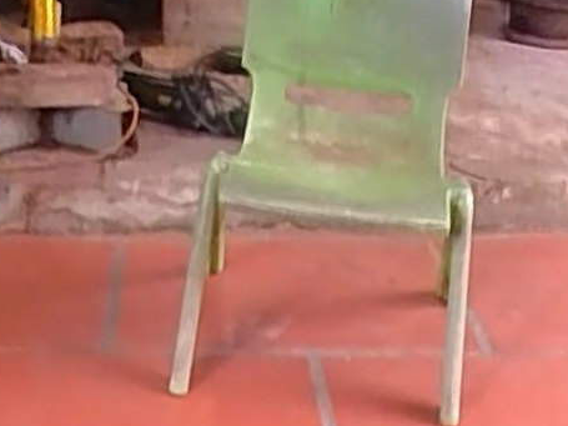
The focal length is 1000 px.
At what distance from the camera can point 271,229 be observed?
159.8 centimetres

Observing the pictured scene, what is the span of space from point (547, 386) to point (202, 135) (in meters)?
0.79

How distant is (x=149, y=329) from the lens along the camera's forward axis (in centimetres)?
137.9

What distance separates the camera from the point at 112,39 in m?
2.11

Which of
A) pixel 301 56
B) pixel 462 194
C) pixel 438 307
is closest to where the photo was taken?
pixel 462 194

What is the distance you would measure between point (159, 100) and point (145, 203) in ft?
1.11

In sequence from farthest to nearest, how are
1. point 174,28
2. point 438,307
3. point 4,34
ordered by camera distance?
point 174,28 → point 4,34 → point 438,307

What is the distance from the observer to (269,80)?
133.2cm

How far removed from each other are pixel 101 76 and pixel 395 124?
0.51 m

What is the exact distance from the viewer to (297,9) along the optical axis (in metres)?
1.28

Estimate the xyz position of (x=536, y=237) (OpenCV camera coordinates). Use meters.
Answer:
(0.450, 0.045, 1.766)

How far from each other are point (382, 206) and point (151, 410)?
0.38 m

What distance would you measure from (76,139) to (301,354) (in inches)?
22.64

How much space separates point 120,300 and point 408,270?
1.459 ft

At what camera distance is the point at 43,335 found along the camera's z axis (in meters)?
1.39

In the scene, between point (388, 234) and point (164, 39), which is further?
point (164, 39)

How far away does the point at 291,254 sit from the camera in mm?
1573

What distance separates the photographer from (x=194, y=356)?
1273mm

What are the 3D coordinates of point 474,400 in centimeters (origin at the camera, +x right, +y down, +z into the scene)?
(24.9, 24.4, 129.7)

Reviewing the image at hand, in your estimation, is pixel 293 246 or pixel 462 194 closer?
pixel 462 194

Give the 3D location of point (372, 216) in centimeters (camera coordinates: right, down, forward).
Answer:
(9.9, 0.4, 111.8)

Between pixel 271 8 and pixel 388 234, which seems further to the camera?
pixel 388 234

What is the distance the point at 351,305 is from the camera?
57.21 inches
